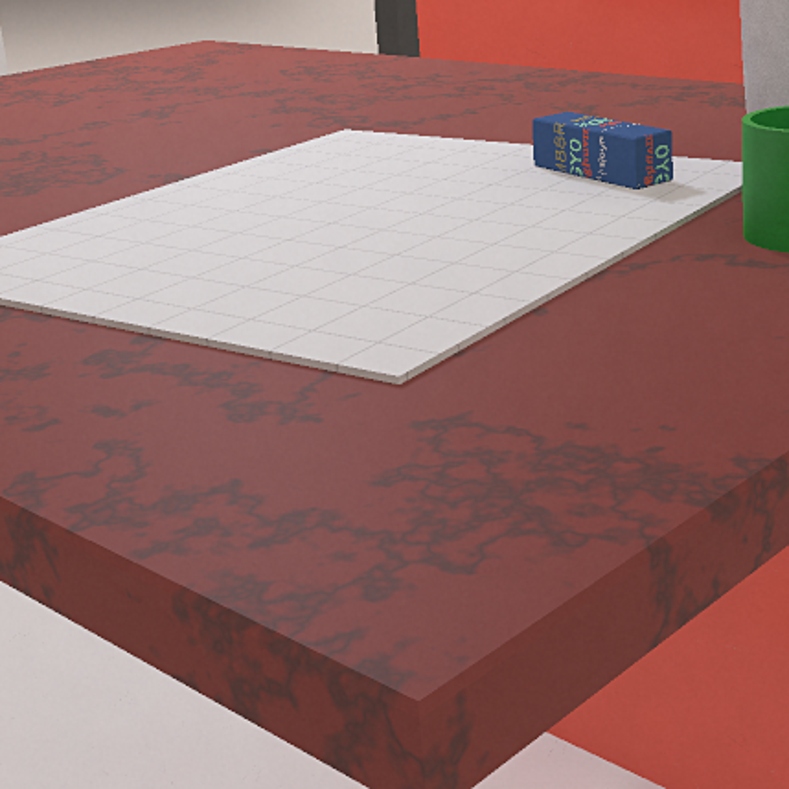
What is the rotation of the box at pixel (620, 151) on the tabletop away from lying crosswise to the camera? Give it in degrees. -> 57°
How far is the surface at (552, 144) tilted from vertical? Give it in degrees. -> 0°
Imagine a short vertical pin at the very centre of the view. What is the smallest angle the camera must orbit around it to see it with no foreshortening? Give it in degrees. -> 22°
